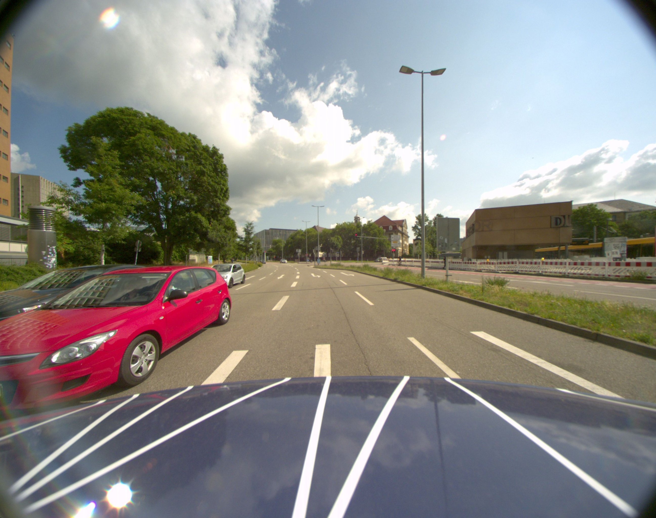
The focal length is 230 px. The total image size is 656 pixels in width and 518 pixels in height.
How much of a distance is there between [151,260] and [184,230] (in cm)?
1435

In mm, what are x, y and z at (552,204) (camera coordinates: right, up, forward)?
(25564, 6499, 26326)

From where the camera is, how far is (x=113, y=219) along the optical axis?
8.78m

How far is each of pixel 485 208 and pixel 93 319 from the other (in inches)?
1400

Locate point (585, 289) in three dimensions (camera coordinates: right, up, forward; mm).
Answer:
(11856, -1291, 10659)

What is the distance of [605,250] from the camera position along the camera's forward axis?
18277 millimetres

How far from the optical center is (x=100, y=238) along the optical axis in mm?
8785

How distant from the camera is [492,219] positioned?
2887 cm

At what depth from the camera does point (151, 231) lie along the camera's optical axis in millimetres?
24411

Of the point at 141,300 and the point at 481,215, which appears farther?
the point at 481,215

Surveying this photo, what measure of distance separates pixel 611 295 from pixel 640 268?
20.9ft

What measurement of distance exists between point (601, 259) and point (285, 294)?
791 inches

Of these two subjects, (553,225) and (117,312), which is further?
(553,225)

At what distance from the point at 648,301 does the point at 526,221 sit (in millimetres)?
24035

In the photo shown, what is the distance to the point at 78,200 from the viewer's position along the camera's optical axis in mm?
8226

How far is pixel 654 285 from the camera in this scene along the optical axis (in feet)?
37.9

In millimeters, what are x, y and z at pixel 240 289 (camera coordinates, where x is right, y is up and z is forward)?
(-5288, -1633, 13675)

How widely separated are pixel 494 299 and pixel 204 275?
893 cm

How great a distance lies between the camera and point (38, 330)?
2725mm

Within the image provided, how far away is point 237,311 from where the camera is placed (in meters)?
7.69

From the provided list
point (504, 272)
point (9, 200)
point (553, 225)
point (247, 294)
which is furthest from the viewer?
point (9, 200)

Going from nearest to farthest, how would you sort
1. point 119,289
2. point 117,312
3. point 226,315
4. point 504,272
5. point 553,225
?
point 117,312
point 119,289
point 226,315
point 504,272
point 553,225

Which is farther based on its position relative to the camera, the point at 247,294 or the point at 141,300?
the point at 247,294
